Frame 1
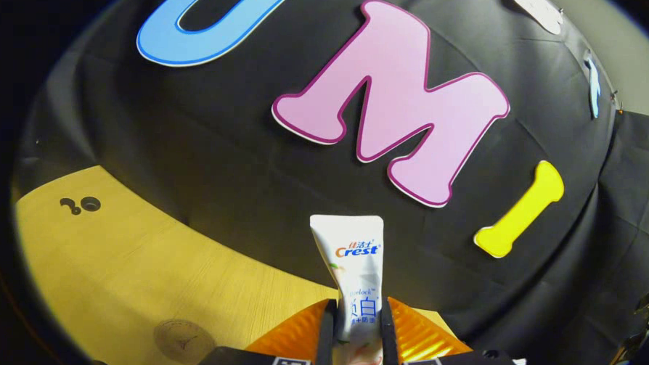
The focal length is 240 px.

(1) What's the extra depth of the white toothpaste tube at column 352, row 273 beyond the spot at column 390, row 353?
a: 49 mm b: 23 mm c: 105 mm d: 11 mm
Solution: a
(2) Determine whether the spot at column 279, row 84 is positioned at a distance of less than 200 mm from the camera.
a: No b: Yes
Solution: a
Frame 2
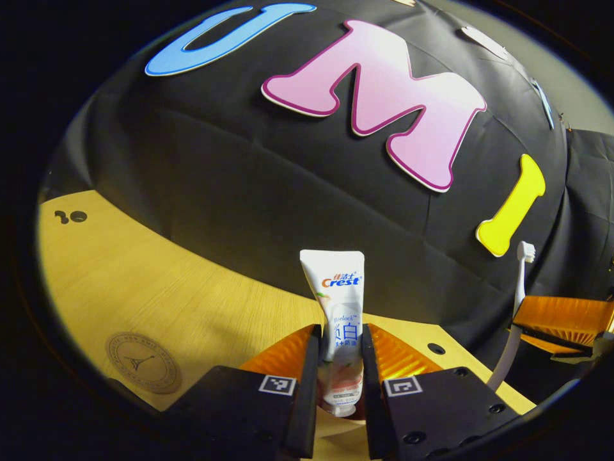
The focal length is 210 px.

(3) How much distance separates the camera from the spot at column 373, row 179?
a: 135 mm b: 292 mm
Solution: b
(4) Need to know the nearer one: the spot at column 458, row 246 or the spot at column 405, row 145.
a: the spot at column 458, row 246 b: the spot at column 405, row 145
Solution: b
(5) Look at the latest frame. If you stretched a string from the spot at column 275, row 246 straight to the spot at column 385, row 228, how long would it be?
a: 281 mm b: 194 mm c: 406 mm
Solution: b
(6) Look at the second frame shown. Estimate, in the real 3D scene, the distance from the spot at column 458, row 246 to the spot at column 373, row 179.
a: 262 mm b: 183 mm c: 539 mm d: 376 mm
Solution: a
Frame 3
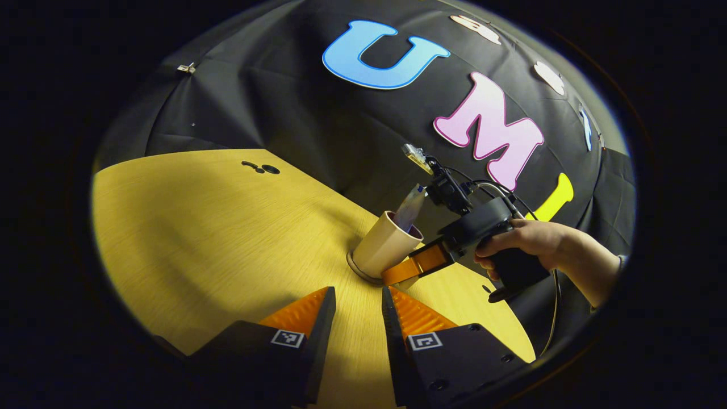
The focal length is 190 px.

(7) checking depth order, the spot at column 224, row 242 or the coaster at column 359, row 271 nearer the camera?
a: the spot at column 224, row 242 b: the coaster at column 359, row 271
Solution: a
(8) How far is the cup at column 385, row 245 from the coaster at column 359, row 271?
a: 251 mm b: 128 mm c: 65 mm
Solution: c
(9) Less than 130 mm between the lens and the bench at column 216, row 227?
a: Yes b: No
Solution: b
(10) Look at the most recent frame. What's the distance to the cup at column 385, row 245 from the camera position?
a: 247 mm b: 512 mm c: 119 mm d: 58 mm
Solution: a
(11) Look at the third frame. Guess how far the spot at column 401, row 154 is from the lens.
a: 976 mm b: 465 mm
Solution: b
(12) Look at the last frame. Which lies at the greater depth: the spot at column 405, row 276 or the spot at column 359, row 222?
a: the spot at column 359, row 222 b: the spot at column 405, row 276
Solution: a
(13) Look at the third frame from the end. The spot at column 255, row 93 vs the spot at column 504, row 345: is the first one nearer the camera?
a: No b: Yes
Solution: b
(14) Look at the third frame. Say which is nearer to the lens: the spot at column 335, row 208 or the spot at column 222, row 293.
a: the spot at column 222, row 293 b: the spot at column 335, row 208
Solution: a
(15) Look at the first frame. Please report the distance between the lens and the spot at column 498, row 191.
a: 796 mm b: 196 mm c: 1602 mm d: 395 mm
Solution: d
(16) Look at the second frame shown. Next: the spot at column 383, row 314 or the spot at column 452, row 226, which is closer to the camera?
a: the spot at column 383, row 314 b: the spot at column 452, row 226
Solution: b
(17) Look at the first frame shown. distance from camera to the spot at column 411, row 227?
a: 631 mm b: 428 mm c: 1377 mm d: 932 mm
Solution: b
